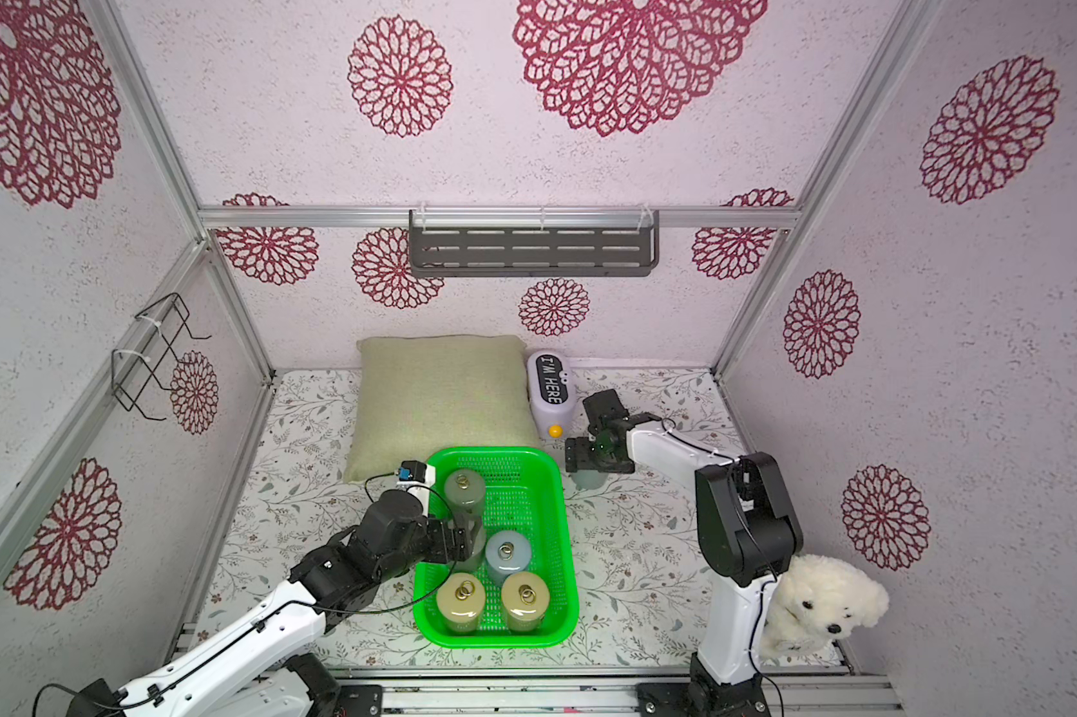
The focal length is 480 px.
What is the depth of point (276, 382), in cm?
125.8
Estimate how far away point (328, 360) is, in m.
1.259
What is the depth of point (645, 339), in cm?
122.8
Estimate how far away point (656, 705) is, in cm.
75.4
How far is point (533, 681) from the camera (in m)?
0.789
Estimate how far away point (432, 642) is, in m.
0.738
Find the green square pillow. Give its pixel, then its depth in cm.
(464, 392), 101.9 cm
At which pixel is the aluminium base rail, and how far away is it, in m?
(419, 706), 0.773 m
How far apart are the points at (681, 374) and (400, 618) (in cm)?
90.9
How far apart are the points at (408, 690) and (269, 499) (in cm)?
47.7
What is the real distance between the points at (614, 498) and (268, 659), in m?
0.726
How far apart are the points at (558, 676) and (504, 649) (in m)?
0.101
